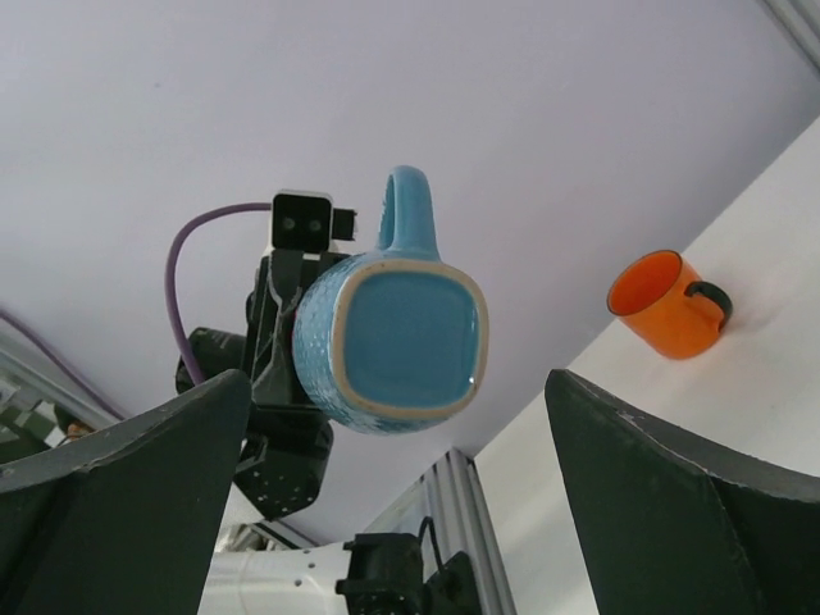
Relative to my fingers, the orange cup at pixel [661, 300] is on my right.
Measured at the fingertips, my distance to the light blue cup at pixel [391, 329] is 1.5 centimetres.
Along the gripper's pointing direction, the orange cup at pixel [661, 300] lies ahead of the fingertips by 23.7 centimetres.
